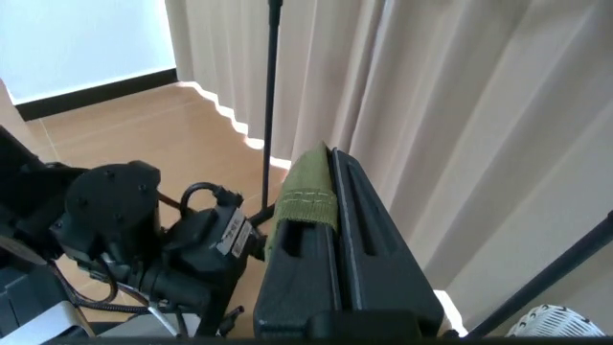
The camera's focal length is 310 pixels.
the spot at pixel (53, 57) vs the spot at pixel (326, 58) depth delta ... 542 mm
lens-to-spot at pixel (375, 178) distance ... 992 mm
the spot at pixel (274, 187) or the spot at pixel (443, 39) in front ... The spot at pixel (443, 39)
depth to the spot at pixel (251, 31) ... 1030 mm
